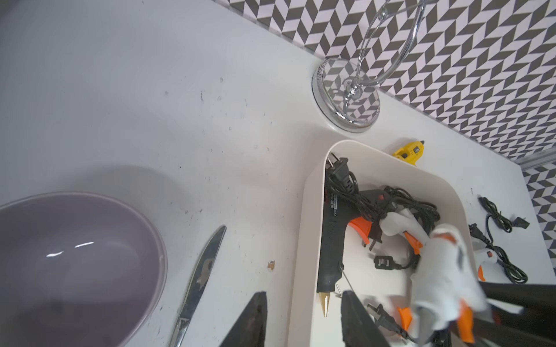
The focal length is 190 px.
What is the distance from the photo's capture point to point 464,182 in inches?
17.96

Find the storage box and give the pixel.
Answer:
(304,240)

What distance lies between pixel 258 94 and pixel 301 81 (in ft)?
0.294

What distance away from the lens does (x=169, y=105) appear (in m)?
0.216

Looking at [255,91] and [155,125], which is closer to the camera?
[155,125]

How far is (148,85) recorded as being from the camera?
211 millimetres

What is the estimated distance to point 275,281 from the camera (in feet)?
0.736

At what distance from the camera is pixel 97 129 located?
0.184m

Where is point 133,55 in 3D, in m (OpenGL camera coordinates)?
(-0.171, 0.130, -0.211)

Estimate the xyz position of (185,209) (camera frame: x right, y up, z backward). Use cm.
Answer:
(-10.9, -2.6, -20.1)

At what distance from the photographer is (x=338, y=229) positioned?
9.29 inches

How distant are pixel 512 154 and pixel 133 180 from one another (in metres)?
0.962

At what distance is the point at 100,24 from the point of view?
0.665 ft

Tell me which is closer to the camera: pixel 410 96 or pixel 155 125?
pixel 155 125

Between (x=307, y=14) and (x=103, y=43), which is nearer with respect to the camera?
(x=103, y=43)

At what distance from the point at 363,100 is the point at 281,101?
166 mm

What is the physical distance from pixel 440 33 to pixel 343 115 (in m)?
0.240

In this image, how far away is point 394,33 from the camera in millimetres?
348
